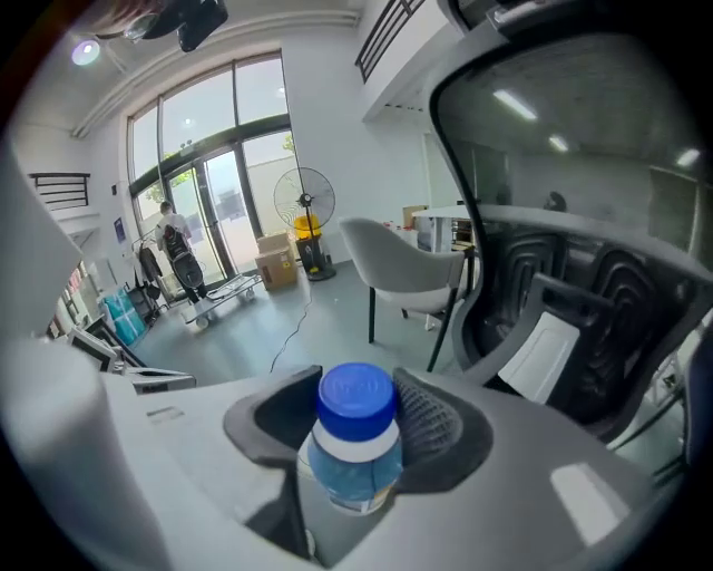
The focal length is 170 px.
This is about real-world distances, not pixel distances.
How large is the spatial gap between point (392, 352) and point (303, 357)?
0.578 meters

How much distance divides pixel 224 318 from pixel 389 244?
215.6cm

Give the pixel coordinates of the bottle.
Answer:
(357, 447)

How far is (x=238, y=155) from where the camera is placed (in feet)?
6.950

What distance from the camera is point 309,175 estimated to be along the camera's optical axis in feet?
7.551

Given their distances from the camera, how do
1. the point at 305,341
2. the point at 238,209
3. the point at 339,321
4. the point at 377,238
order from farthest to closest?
the point at 238,209, the point at 339,321, the point at 305,341, the point at 377,238

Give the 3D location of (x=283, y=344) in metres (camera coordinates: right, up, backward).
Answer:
(-0.563, -0.445, -1.182)

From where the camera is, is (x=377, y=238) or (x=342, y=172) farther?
(x=342, y=172)

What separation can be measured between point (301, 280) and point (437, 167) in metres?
3.587

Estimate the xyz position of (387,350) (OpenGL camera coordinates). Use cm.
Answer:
(18.0, -39.9, -98.4)

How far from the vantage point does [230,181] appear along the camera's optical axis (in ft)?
7.354

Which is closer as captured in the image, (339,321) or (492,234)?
(492,234)

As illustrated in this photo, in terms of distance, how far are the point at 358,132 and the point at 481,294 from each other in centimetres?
333.9

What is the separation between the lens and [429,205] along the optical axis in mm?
3210

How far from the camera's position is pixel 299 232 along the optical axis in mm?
2678

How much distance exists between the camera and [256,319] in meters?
1.572

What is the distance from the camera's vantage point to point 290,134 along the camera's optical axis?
2.253 m

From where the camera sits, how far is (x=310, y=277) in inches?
93.65
